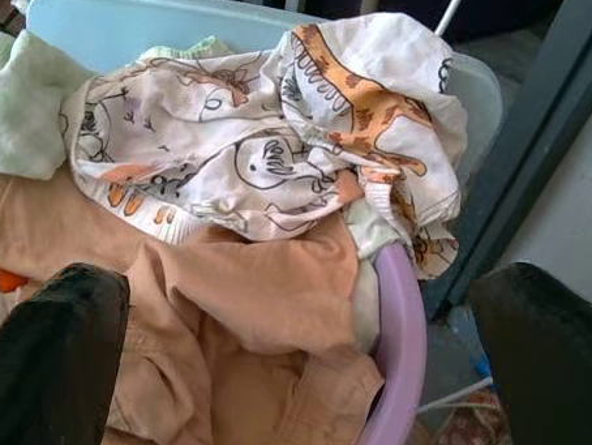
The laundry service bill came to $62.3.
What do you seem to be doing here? I seem to be handling or sorting laundry.
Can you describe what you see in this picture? Between two dark gripper fingers, I see a pile of clothes, including a white one with animal drawings and a tan one, with a curved purple rim and a light blue container nearby.
camera distance: point (477,371) less than the white cartoon-print cloth located at (274,140)? no
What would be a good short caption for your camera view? Gripper above a pile of clothes
How far does the camera sit from the tan garment located at (235,337), in centimetres? Reply in plain English. About 25.8cm.
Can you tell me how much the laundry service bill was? $62.3
